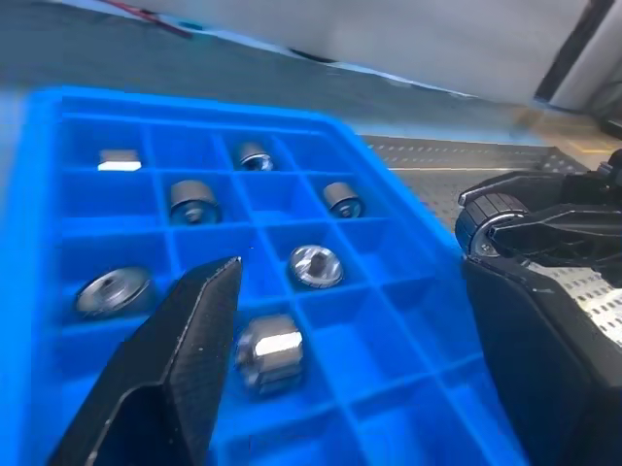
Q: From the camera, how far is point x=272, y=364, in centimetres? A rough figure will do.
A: around 16 centimetres
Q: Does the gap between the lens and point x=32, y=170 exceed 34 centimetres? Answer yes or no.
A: no
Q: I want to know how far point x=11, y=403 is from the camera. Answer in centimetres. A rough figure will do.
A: around 10 centimetres
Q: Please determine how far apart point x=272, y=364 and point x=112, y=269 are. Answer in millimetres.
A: around 86 millimetres
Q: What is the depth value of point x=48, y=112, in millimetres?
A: around 209 millimetres
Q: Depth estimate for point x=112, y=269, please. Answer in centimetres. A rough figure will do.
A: around 17 centimetres
